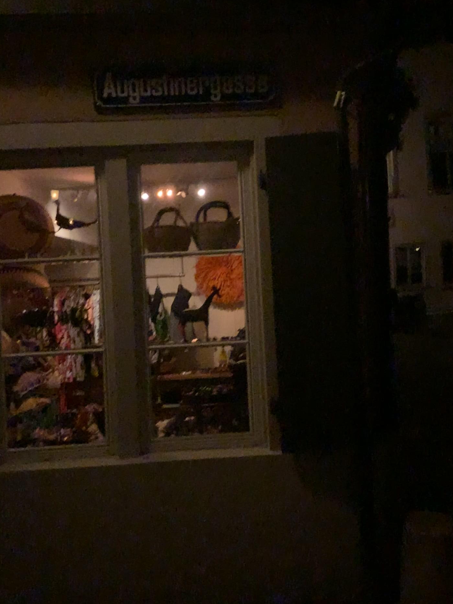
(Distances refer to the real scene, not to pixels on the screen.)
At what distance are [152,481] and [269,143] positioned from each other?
1.75 meters

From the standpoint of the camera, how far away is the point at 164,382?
2662 mm

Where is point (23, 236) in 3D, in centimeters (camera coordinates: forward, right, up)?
(332, -130, 42)

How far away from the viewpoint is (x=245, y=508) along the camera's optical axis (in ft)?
8.35

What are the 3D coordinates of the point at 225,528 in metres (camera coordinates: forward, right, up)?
(2.54, 0.00, -1.10)

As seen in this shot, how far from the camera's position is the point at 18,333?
273 centimetres

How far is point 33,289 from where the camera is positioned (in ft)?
9.72

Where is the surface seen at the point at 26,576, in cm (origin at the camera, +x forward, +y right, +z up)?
(249, -95, -131)

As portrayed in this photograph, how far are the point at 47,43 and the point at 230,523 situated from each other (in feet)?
8.13

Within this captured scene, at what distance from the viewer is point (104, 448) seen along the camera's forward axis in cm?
259

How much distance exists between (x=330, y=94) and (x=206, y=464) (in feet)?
6.36

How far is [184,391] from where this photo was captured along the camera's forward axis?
107 inches

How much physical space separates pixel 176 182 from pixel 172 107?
1635 mm

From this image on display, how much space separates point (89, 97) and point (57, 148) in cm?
29

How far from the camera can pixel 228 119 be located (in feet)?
8.42

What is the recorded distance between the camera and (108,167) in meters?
2.55

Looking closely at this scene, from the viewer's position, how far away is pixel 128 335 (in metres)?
2.59

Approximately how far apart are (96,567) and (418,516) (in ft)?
5.04
